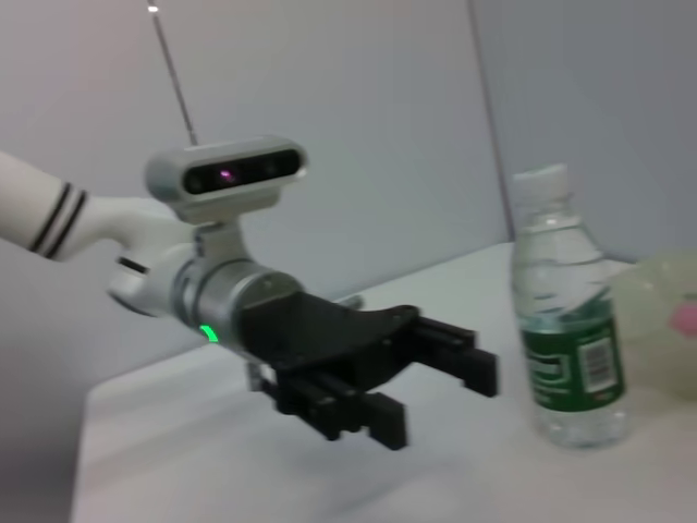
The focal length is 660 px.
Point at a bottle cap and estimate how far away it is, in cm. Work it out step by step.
Position in the image: (542, 185)
Edges: (515, 191), (568, 179)
Size in the image = √((568 − 515)² + (191 − 179)²) = 54 px
Real size ≈ 3.1 cm
Distance = focal length × real size / size in the image = 660 × 3.1 / 54 = 37.9 cm
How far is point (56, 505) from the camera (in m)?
0.83
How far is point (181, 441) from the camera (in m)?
0.59
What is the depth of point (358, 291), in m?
0.92
